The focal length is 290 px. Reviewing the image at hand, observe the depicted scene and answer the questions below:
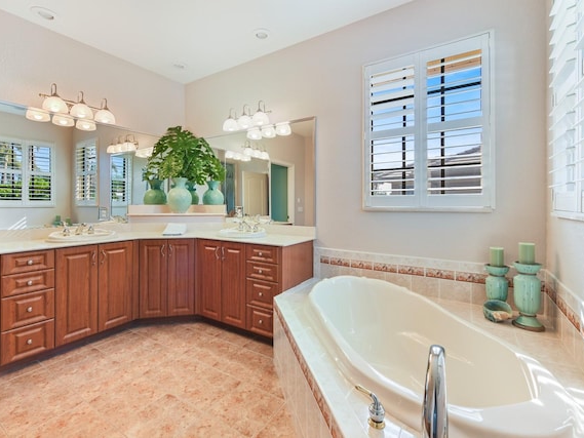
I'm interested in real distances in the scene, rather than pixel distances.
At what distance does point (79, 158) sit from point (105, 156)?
9.8 inches

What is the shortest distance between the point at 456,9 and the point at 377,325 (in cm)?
240

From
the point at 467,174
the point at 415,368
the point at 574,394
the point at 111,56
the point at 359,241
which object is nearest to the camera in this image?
the point at 574,394

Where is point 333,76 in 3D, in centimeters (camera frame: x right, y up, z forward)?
(38, 132, 268)

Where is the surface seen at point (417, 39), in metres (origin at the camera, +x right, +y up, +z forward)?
(0.99, 1.42, 2.30)

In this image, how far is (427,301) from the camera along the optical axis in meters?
1.92

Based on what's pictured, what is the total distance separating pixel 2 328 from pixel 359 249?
8.93 ft

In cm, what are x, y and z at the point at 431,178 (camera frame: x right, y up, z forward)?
(107, 31, 224)

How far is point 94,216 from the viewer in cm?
287

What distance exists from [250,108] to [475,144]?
221 cm

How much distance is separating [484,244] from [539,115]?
2.96ft

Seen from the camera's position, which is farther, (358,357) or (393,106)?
(393,106)

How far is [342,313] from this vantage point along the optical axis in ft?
7.12

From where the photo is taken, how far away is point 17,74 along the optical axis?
242 cm

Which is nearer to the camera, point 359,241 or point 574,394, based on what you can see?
point 574,394

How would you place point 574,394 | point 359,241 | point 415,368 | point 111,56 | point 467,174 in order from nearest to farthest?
1. point 574,394
2. point 415,368
3. point 467,174
4. point 359,241
5. point 111,56

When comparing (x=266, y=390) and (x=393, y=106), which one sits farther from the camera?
(x=393, y=106)

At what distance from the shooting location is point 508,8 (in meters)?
1.97

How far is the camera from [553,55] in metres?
1.49

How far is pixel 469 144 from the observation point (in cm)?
210

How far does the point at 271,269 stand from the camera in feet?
7.86

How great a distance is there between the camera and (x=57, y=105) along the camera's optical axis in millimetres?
2529

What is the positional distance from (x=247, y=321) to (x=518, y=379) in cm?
188
